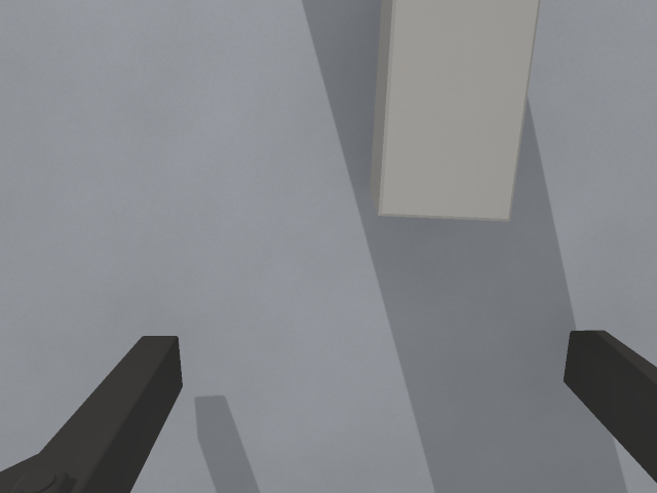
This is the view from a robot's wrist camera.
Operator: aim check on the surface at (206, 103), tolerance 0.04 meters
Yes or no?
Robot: No
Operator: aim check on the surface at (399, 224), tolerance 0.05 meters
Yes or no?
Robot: Yes
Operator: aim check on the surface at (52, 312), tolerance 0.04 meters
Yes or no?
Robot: No
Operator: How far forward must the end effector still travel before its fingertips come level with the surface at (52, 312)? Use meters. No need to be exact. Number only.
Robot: 0.02
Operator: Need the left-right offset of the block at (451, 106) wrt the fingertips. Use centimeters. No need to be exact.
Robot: 1 to the right
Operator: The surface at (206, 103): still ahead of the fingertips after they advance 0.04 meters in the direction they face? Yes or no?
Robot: No
